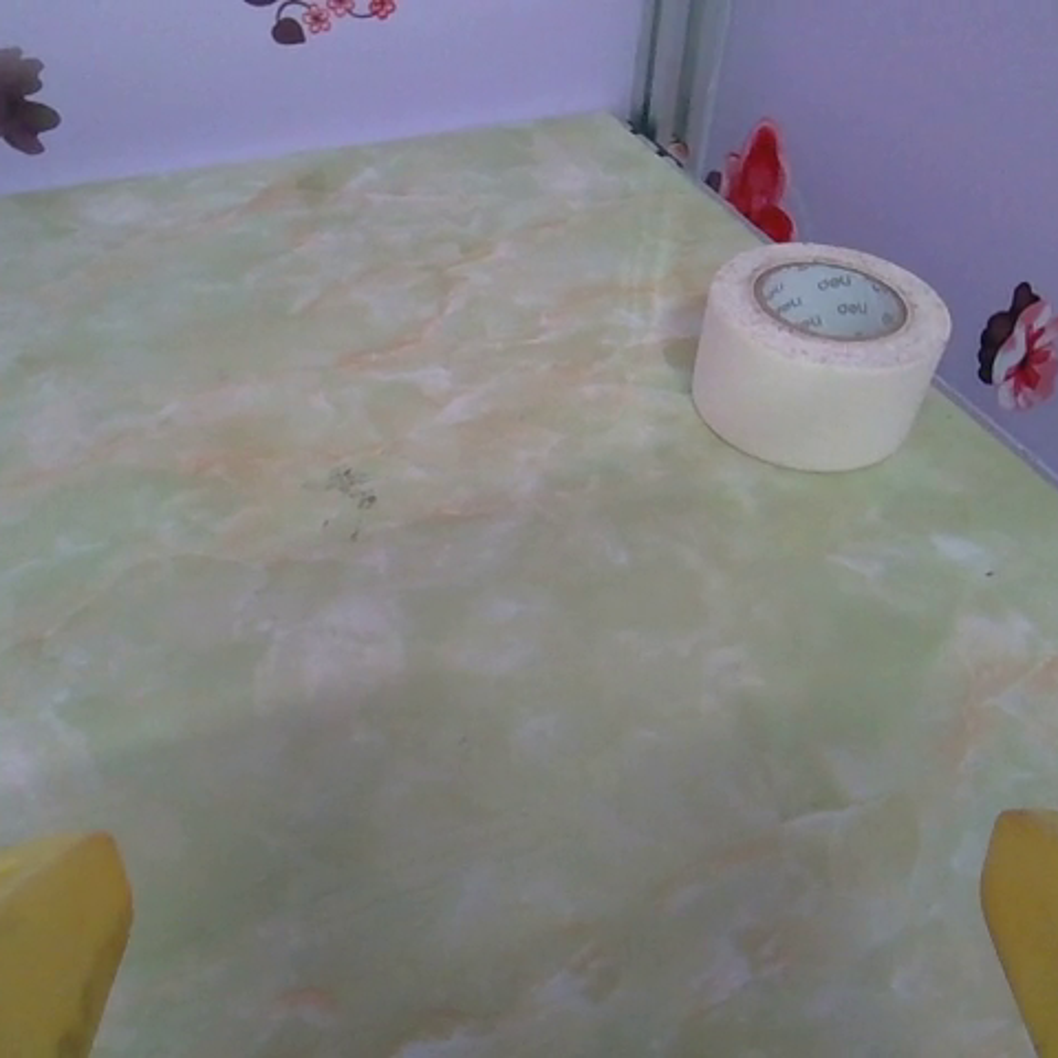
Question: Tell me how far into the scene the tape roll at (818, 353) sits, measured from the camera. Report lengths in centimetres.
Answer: 22.5

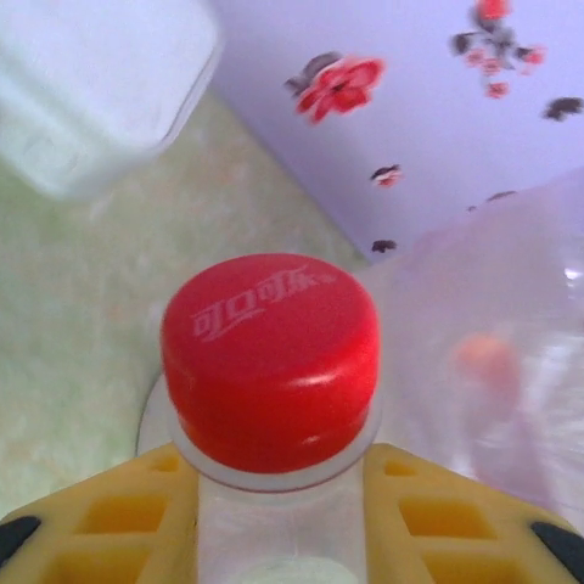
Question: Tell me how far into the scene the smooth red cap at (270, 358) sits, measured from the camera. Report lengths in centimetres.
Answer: 6.1

